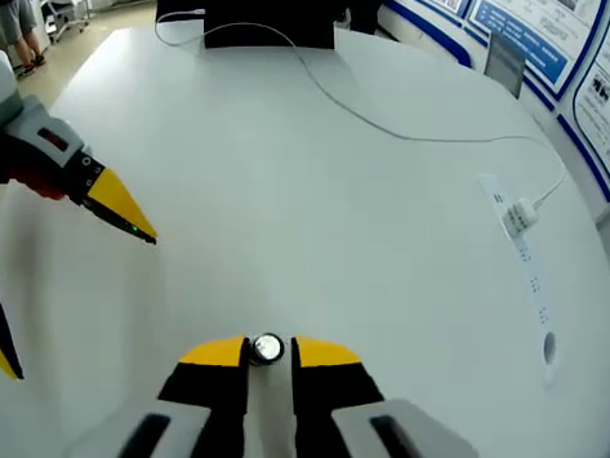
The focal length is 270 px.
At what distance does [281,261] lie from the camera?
193 millimetres

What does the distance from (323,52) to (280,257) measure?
0.379 metres

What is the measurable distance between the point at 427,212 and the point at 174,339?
0.799 ft

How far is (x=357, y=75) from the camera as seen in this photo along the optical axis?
369 millimetres

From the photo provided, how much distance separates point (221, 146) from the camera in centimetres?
23.5

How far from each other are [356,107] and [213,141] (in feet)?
0.613

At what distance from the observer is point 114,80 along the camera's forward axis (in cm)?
25.9

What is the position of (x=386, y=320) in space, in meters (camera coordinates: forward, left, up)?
(0.188, -0.061, -0.068)

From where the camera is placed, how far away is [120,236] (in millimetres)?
170

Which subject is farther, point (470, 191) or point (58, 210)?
point (470, 191)

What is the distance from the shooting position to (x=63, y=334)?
0.400 ft

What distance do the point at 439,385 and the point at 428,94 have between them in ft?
1.424

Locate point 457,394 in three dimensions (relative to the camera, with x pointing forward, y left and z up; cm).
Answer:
(16.7, -12.9, -13.6)

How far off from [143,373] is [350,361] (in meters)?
0.132

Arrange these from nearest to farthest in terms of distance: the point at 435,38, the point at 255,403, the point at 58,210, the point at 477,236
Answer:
the point at 255,403
the point at 58,210
the point at 477,236
the point at 435,38

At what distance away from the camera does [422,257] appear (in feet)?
0.731

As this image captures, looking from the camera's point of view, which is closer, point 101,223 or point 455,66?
point 101,223

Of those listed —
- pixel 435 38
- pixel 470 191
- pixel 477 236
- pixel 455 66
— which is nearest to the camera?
pixel 477 236

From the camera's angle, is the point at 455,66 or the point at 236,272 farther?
the point at 455,66

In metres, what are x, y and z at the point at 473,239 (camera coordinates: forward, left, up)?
(0.250, -0.182, -0.014)

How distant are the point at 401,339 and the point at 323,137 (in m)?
0.205

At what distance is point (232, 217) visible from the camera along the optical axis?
0.202m

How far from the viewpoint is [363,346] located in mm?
175
